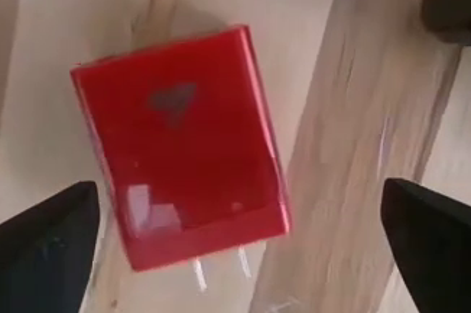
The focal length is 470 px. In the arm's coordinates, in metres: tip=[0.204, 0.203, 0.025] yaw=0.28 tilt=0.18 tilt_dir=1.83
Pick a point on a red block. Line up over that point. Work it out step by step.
Red block: pixel (172, 97)
Where the gripper would land: (249, 190)
Gap right in the image: about -0.018 m
Gap up in the image: about 0.023 m
Image right, in the arm's axes = (cos(yaw), sin(yaw)) = (cos(0.28), sin(0.28)) = (0.961, 0.276)
Image up, in the arm's axes = (-sin(yaw), cos(yaw)) = (-0.276, 0.961)
Move = gap right * image right + gap up * image up = -0.018 * (0.961, 0.276) + 0.023 * (-0.276, 0.961) = (-0.024, 0.017) m
Goal = tip + move = (0.204, 0.203) + (-0.024, 0.017) = (0.180, 0.220) m
Distance to move = sqrt((-0.024)^2 + 0.017^2) = 0.029 m
Lined up to begin with (within 0.02 m)? 0.029 >= 0.02, so no
